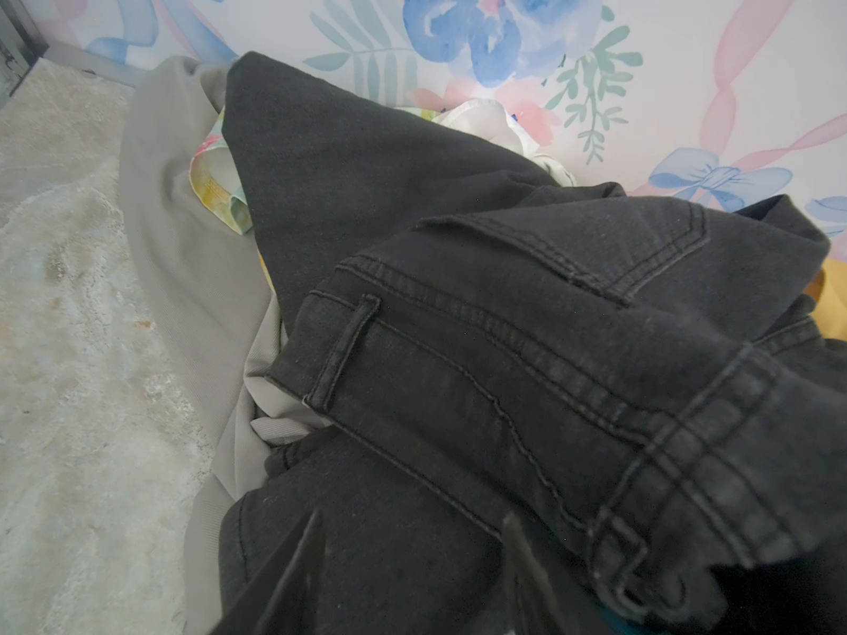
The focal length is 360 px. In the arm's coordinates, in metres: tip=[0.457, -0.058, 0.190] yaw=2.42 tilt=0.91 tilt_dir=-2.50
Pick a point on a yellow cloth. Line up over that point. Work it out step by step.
Yellow cloth: pixel (836, 320)
Going straight down, the gripper lands at: (367, 515)
Offset right in the picture ≈ 0.306 m
Offset up in the picture ≈ 0.105 m
Picture right, in the arm's axes = (cos(yaw), sin(yaw)) = (cos(2.42), sin(2.42)) = (-0.751, 0.661)
Picture up, in the arm's axes = (-sin(yaw), cos(yaw)) = (-0.661, -0.751)
Move = offset right · picture right + offset up · picture up = 0.306 · (-0.751, 0.661) + 0.105 · (-0.661, -0.751) = (-0.299, 0.123) m
Goal = tip + move = (0.457, -0.058) + (-0.299, 0.123) = (0.158, 0.065) m
Distance to move = √((-0.299)² + 0.123²) = 0.323 m
Lined up to begin with (within 0.02 m)? 0.323 ≥ 0.02, so no
